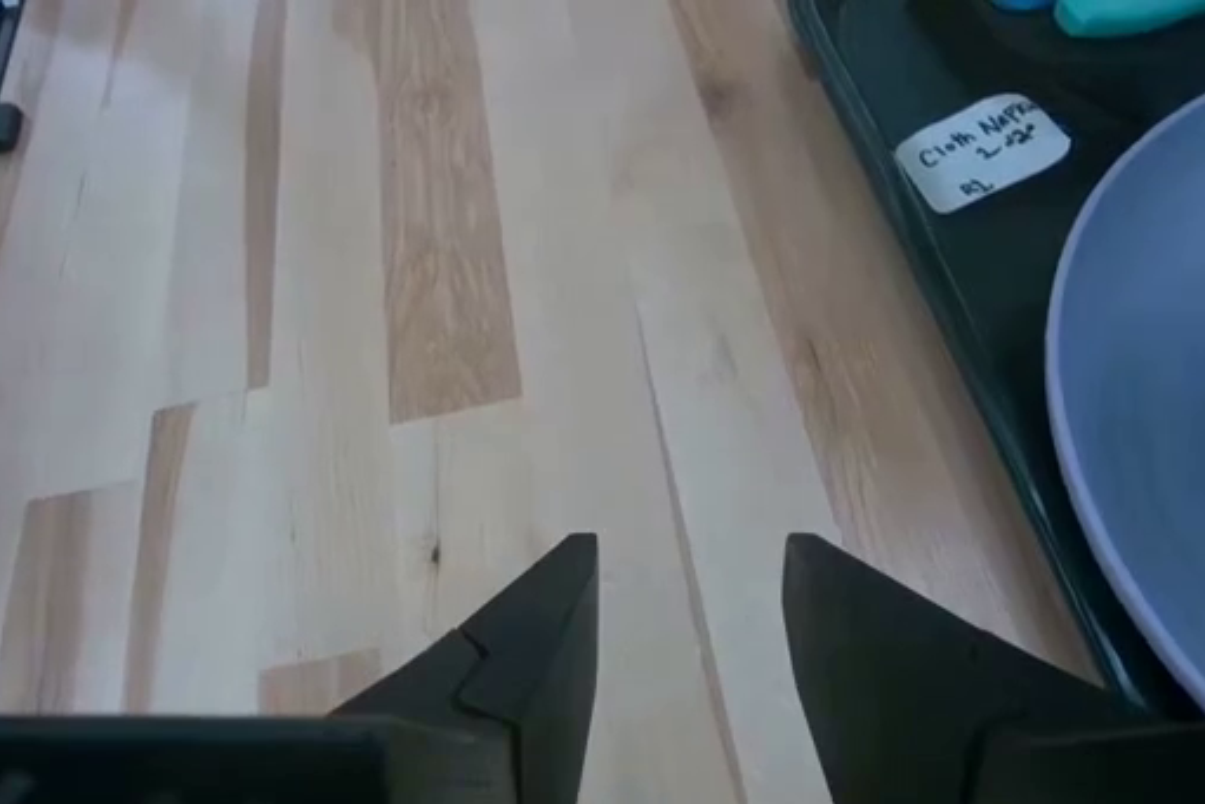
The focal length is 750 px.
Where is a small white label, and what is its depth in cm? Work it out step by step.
Location: (984, 149)
Edges: (914, 184), (1049, 116)
Apparent span = √((1049 − 914)² + (184 − 116)²) = 151 px
Actual span ≈ 5.4 cm
Depth = focal length × actual span / apparent span = 750 × 5.4 / 151 = 26.8 cm
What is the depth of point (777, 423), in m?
0.240
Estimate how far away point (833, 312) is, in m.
0.257
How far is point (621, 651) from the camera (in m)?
0.212
